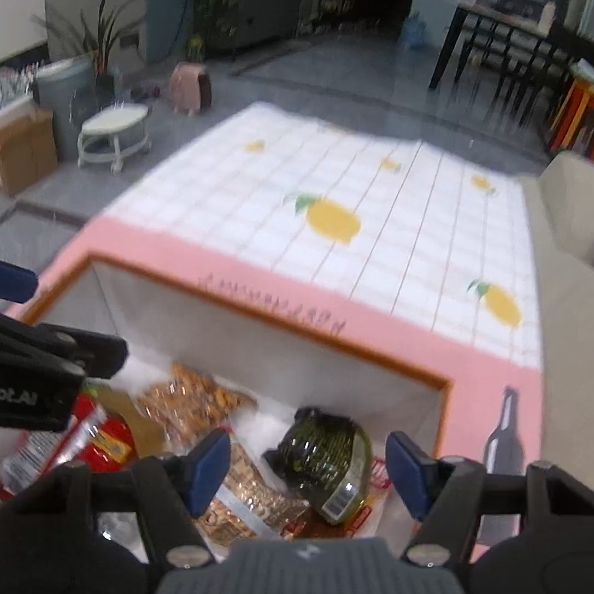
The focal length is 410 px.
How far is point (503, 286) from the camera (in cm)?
48.9
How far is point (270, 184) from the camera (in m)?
0.57
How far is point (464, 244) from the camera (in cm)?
53.5
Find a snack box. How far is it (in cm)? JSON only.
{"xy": [327, 340], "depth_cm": 25.9}
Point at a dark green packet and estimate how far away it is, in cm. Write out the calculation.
Location: (323, 451)
Opposite edges: (289, 428), (368, 494)
Size in the image = √((368 − 289)² + (494 − 428)²) = 103 px
Real size ≈ 7.7 cm
Distance from the camera = focal length × real size / size in the image = 410 × 7.7 / 103 = 30.7 cm
